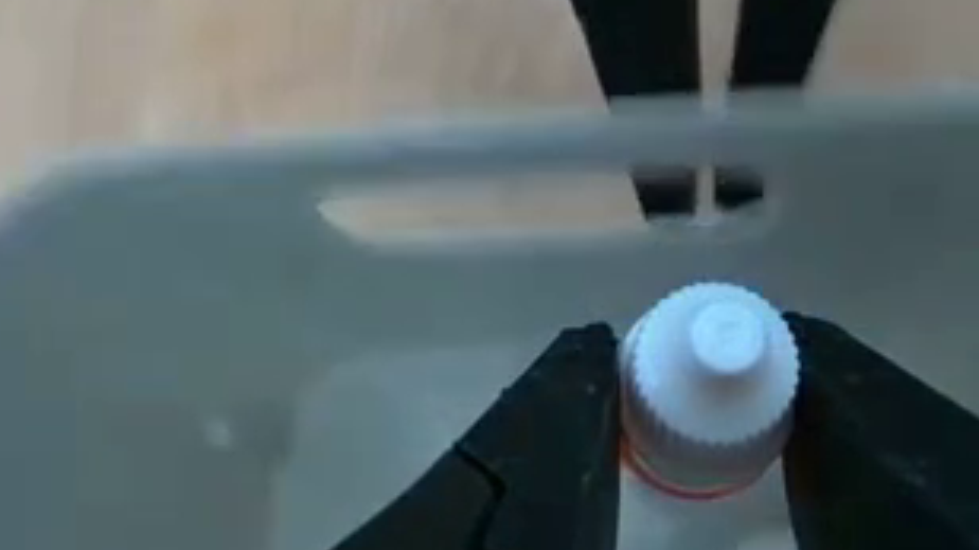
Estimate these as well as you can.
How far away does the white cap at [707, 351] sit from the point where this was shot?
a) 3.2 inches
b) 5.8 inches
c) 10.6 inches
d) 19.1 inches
a)
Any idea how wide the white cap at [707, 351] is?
0.6 inches
